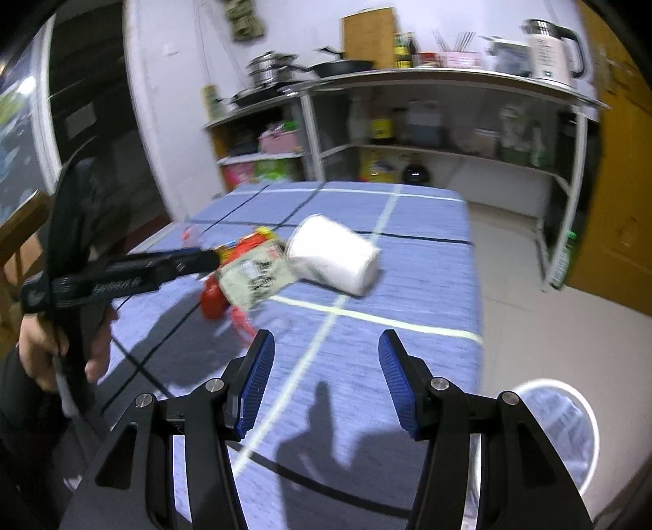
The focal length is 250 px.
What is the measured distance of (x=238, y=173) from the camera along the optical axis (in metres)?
1.372

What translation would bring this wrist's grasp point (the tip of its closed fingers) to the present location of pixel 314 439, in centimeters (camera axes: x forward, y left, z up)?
(2.2, 0.8, -8.1)

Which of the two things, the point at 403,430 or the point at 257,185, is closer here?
the point at 403,430

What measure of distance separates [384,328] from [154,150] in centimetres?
151.5

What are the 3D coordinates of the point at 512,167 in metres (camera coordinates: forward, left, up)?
(0.860, -0.882, 0.501)

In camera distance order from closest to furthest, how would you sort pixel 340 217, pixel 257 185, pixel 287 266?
pixel 287 266, pixel 340 217, pixel 257 185

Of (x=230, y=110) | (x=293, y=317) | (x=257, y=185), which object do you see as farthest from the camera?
(x=230, y=110)

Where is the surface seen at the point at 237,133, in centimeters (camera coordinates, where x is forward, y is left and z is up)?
(124.2, 50.9, 82.5)

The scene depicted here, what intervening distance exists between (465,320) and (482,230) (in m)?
1.095

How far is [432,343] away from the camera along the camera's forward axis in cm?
20.0

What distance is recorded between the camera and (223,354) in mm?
224

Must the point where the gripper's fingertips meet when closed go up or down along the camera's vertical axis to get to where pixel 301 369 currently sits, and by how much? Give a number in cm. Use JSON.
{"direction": "down", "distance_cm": 4.4}

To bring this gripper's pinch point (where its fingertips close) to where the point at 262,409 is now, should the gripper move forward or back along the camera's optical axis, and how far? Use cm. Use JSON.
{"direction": "forward", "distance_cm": 4.6}

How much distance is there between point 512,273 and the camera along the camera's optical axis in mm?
799

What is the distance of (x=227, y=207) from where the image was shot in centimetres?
55.3

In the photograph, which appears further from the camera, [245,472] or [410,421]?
[245,472]

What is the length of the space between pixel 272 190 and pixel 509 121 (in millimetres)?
894

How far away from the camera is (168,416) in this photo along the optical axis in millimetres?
61

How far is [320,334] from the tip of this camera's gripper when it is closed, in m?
0.103

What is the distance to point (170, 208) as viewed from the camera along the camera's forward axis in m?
1.298

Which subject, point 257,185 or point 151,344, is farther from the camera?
point 257,185

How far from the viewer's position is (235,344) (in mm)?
233

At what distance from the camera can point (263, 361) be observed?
0.319 feet

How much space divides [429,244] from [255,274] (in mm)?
225

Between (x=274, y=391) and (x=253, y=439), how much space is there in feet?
0.147

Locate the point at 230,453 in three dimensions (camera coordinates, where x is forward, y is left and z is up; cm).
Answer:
(14.5, 7.1, -13.5)

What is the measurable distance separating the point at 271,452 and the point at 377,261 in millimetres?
205
